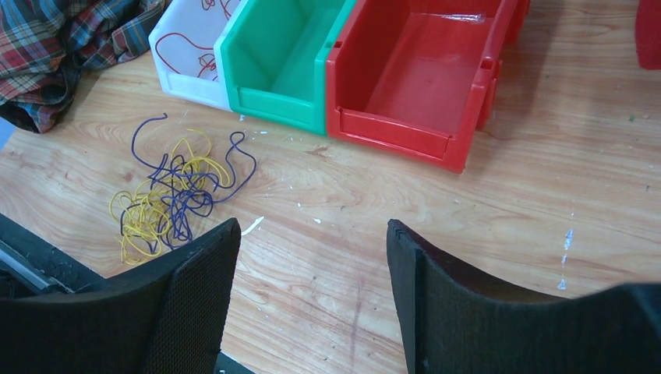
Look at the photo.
**Question:** Please say distance from gripper finger tip until the green plastic bin at column 281, row 39. In mm, please. Roughly is fine. Format: JSON
**Answer:** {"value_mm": 295}

**Question:** Am I, at my fingertips, closer than 800mm to the white plastic bin at column 185, row 35? Format: JSON
**Answer:** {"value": true}

**Question:** What is the separation between the fingertips and the red plastic bin at column 414, row 62 (mm)? Roughly is fine. Format: JSON
**Answer:** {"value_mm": 244}

